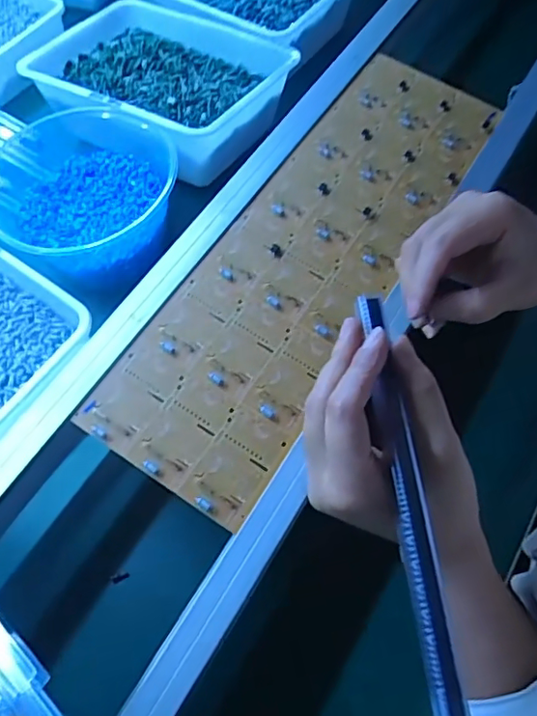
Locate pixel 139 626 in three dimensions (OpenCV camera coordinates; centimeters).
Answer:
(-7.8, 16.3, 33.9)

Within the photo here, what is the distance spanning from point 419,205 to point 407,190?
15 mm

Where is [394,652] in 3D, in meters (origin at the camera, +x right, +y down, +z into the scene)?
(0.072, 0.168, 0.320)

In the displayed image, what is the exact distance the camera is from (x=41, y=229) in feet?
1.400

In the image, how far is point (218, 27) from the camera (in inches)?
19.90

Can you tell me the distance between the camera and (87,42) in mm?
503

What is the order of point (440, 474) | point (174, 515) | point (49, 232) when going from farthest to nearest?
point (49, 232)
point (174, 515)
point (440, 474)

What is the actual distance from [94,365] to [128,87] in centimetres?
28.2

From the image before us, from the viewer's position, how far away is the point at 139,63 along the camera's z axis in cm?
50.6

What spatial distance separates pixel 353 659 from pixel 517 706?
0.089 metres

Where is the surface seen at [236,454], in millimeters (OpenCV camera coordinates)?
(-19, 56, 322)

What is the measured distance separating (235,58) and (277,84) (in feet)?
0.206

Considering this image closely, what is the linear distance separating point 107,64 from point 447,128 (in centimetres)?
30.6

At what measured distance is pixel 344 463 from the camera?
9.26 inches

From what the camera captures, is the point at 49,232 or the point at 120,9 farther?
the point at 120,9

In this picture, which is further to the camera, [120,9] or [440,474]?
[120,9]

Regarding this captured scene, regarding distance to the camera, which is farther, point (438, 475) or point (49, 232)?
point (49, 232)

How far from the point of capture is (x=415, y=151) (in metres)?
0.415

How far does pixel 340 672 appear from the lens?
32.0 centimetres

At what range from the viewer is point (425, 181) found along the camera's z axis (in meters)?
0.405

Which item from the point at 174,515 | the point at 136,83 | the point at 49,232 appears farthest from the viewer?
the point at 136,83

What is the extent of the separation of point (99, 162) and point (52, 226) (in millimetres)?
69

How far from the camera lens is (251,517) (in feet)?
1.018
